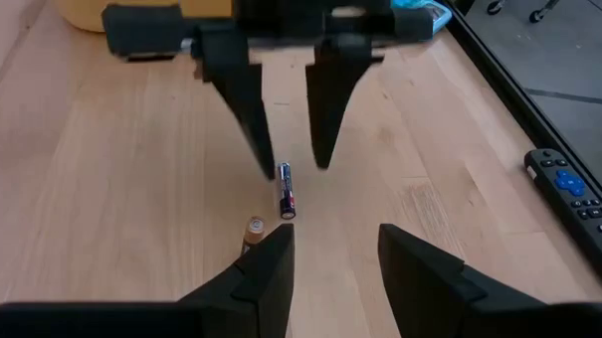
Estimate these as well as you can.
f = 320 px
Query: In the camera image, the copper-topped battery at pixel (253, 232) is present on which side of the black remote at pixel (576, 199): right or left?
Result: left
Query: Reading the picture like a line of English text, which of the black remote at pixel (576, 199) or the copper-topped battery at pixel (253, 232) would you reach last?
Result: the black remote
Query: If the rule is 'grab the black remote at pixel (576, 199) unless it is farther from the camera than the copper-topped battery at pixel (253, 232)', should the black remote at pixel (576, 199) be grabbed?
Result: no
